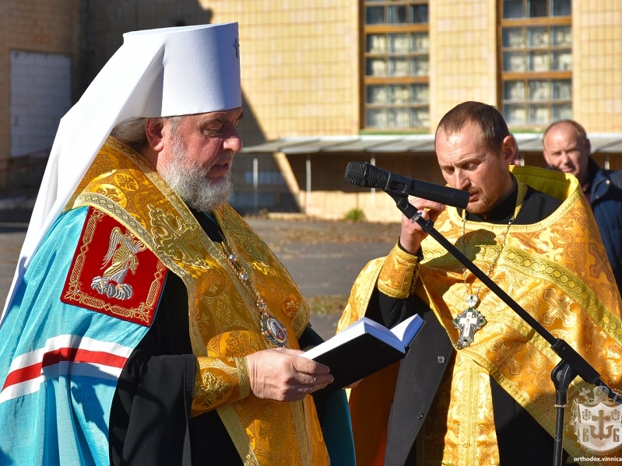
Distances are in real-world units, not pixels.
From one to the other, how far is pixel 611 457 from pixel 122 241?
6.81 feet

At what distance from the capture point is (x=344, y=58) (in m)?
24.0

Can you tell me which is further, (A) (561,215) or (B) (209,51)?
(A) (561,215)

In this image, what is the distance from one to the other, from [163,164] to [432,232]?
88 cm

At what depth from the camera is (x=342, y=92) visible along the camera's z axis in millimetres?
24078

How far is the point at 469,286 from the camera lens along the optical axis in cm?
396

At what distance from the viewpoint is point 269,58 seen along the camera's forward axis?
24409 mm

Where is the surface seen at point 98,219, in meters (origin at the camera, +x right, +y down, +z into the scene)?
(-0.63, -0.04, 2.89)

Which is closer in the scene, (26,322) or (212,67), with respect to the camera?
(26,322)

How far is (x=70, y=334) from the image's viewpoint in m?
2.73

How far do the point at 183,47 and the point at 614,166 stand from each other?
19462mm

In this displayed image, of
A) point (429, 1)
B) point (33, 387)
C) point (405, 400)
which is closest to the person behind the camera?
point (33, 387)

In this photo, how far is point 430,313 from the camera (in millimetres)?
4028

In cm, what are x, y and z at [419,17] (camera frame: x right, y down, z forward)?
(257, -512, 2347)

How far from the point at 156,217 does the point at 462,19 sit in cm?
2069

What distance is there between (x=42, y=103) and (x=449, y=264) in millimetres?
23576

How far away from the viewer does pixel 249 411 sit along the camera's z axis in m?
2.99

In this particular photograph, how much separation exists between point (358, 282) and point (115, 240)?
56.6 inches

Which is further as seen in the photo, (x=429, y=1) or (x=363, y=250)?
(x=429, y=1)

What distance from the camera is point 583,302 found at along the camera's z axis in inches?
149

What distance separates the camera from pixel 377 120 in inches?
957

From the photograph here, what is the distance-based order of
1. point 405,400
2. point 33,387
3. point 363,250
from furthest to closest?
point 363,250 > point 405,400 > point 33,387

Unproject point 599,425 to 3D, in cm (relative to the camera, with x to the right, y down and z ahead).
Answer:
(111, 74, 381)
